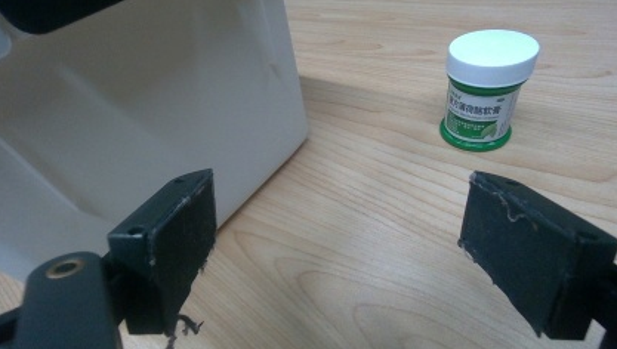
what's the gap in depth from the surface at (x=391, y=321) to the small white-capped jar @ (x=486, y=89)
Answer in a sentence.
The small white-capped jar @ (x=486, y=89) is farther by 31 mm.
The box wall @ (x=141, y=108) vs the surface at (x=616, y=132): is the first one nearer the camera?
yep
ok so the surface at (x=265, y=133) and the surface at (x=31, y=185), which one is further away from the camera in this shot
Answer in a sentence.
It's the surface at (x=265, y=133).
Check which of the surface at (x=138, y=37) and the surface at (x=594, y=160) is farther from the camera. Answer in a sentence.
The surface at (x=594, y=160) is more distant.
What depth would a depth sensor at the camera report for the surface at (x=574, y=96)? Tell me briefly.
Looks like 206 mm.
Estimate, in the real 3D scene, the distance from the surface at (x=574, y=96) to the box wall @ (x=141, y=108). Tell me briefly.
Straight line: 250 mm.
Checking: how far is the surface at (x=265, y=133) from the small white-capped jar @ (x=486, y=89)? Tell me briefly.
Looks like 116 mm.
